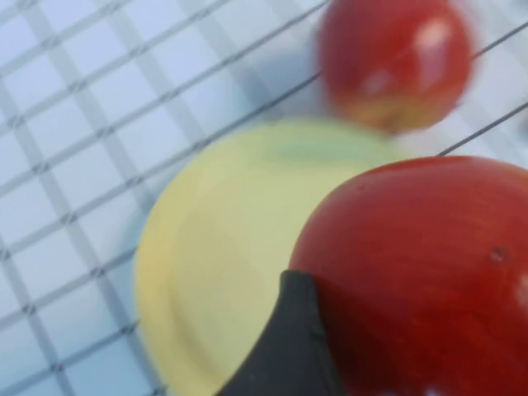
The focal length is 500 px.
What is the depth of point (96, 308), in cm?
29.6
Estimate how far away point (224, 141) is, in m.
0.286
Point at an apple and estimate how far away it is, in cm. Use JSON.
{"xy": [397, 57], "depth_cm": 22.5}
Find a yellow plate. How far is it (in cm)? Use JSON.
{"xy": [224, 226], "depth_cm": 29.0}
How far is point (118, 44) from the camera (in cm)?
33.4
